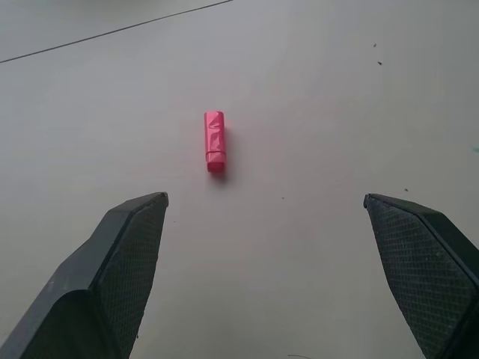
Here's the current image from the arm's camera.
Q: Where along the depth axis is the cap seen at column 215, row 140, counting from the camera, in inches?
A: 5.8
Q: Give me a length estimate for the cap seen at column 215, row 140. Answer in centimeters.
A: 3.3
